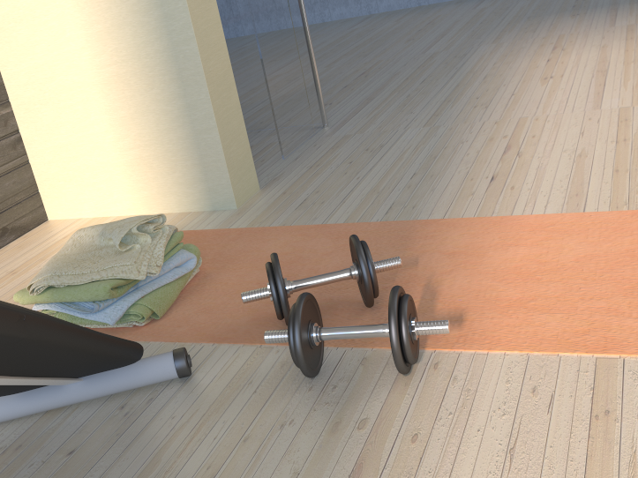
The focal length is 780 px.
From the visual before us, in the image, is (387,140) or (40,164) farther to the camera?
(387,140)

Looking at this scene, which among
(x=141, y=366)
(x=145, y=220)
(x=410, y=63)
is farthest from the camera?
(x=410, y=63)

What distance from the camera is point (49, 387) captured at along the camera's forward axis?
5.53 feet

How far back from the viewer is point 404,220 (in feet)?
7.77

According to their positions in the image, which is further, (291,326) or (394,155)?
(394,155)

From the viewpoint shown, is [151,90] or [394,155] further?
[394,155]

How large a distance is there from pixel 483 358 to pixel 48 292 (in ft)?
3.71

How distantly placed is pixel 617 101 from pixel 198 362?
2.10m

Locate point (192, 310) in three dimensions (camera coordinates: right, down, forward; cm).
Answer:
(-33, 19, 205)

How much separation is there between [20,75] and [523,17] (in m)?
3.82

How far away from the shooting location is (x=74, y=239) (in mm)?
2264

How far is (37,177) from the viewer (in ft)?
10.0

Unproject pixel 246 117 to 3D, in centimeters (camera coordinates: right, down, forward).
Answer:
(-35, -60, 380)

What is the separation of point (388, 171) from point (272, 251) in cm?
70

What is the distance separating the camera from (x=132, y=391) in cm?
173

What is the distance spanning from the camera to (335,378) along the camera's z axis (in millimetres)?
1623

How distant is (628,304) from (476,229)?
1.90 feet

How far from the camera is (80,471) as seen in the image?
1487 millimetres

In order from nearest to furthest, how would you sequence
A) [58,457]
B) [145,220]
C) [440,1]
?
[58,457]
[145,220]
[440,1]

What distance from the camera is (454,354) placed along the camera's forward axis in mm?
1626

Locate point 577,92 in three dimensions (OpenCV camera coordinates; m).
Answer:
(1.09, -0.62, 3.35)

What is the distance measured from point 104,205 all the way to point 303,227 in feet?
3.11

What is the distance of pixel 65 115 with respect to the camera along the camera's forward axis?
288cm
